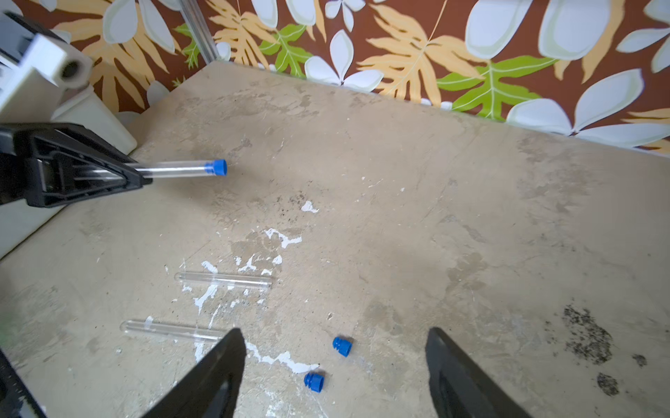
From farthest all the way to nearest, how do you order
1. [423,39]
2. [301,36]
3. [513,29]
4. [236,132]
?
[301,36] → [236,132] → [423,39] → [513,29]

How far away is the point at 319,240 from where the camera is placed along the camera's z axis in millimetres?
368

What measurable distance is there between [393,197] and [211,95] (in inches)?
21.72

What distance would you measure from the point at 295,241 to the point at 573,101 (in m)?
0.535

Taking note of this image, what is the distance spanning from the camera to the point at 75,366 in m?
0.307

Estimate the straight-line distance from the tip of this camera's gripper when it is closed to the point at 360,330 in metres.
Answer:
0.224

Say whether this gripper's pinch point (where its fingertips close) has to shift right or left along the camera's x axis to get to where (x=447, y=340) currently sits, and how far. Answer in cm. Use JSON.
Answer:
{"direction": "right", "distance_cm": 4.1}

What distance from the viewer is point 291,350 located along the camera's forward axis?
0.291 m

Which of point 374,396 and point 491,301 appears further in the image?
point 491,301

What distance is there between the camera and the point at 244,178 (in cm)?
45.4

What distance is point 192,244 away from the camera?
1.270ft

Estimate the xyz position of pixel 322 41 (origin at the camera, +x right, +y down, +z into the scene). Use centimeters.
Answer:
(-2.7, -37.7, 56.9)

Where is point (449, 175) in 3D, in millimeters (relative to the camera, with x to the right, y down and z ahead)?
(202, -53, 409)

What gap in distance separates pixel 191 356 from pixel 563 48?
2.278 feet

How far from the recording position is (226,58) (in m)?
0.771

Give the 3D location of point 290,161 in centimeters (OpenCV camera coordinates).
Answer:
(-8.6, -8.7, 46.6)

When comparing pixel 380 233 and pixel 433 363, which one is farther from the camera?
pixel 380 233

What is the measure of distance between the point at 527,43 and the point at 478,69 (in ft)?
0.246

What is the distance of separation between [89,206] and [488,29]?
79.8 centimetres

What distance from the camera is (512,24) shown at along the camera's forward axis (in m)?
0.385

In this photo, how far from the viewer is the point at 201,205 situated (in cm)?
43.0

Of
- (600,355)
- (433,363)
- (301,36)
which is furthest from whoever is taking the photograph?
(301,36)

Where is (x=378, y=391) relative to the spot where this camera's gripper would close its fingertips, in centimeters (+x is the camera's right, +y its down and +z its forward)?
(4.9, 14.0, 16.6)

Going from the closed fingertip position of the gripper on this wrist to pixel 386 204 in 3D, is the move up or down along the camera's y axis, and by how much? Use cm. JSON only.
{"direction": "up", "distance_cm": 5.6}

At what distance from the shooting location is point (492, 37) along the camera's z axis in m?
0.408

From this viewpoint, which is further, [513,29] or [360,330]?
[513,29]

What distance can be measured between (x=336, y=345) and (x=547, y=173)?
0.424 m
